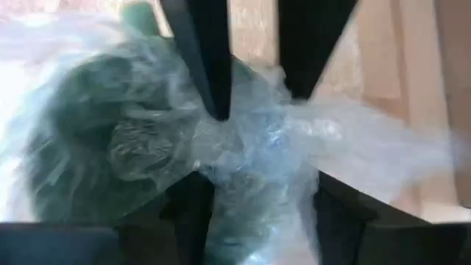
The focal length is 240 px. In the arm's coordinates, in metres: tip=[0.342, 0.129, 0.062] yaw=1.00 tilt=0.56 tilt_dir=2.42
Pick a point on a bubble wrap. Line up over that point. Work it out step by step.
Bubble wrap: at (266, 177)
Where the gripper would land: (258, 173)
Offset right in the image ≈ 0.000 m
Offset up in the image ≈ -0.001 m
Image right, in the arm's axes = (cos(yaw), sin(yaw)) = (cos(1.00), sin(1.00)) = (0.540, 0.841)
Image up, in the arm's axes = (-sin(yaw), cos(yaw)) = (-0.841, 0.540)
Move = offset right × image right + offset up × image up = 0.000 × (0.540, 0.841) + (-0.001) × (-0.841, 0.540) = (0.001, -0.001) m
New position = tip + move = (0.342, 0.129) + (0.001, -0.001) = (0.343, 0.128) m
Distance to move = √(0.001² + (-0.001)²) = 0.001 m
Lined up already (within 0.02 m)? 0.001 < 0.02, so yes
